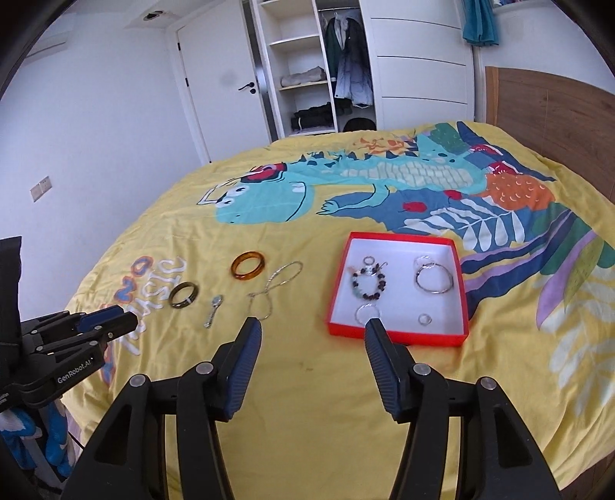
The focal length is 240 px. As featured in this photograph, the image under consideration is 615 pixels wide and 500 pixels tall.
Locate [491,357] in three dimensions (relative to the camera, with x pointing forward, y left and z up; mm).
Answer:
(242, -249, -133)

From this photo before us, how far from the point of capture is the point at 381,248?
0.452 metres

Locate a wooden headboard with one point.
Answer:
(557, 115)

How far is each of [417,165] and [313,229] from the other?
0.480 m

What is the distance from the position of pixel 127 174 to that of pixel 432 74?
7.663 ft

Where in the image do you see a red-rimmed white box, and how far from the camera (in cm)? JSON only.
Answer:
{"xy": [338, 277], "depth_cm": 37.8}

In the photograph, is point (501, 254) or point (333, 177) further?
point (333, 177)

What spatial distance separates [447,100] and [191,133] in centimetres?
241.3

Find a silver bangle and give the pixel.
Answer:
(433,280)

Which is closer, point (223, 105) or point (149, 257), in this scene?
point (149, 257)

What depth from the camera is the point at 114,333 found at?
14.5 cm

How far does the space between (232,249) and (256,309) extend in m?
0.199

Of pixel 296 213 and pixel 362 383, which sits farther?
pixel 296 213

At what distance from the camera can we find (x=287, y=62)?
1455mm

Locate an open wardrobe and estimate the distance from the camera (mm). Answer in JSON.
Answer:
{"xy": [315, 77], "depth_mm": 1286}

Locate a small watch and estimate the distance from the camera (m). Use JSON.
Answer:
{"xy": [213, 310], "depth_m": 0.417}

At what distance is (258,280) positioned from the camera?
455 millimetres

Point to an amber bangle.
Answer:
(248,265)

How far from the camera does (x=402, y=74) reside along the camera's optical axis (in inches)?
42.62

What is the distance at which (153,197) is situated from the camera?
1677 mm

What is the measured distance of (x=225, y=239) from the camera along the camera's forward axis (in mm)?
579

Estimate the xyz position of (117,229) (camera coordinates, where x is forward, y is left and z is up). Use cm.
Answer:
(132.8, 147.4, 25.2)

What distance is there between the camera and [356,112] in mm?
1754
